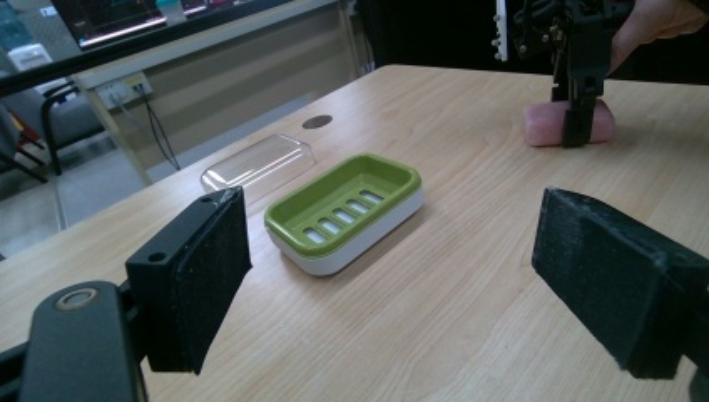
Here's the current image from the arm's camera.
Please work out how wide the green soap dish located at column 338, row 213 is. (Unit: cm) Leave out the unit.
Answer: 13.5
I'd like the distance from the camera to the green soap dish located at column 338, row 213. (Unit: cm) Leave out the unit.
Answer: 34.9
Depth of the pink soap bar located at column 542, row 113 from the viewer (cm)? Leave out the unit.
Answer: 36.8
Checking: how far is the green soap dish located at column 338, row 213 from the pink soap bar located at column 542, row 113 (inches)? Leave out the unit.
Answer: 9.1
